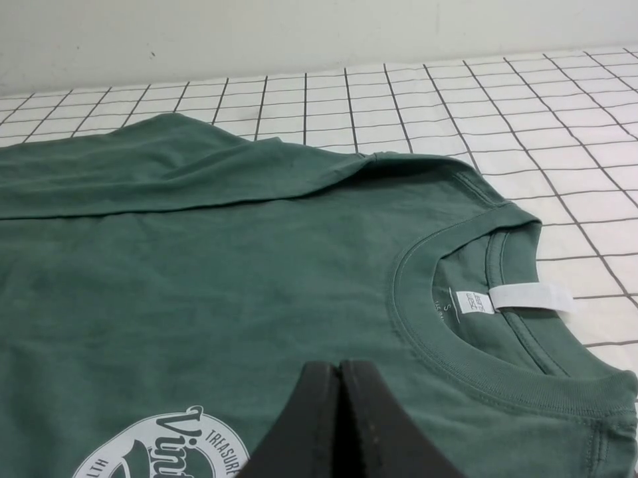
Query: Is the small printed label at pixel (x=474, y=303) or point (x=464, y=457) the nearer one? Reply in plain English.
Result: Point (x=464, y=457) is closest.
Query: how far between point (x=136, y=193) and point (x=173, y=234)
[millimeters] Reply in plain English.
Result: Best guess: 67 mm.
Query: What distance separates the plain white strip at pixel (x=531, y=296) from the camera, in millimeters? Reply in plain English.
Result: About 347 mm from the camera.
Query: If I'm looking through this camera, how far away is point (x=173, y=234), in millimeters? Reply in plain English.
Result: 448 mm from the camera.
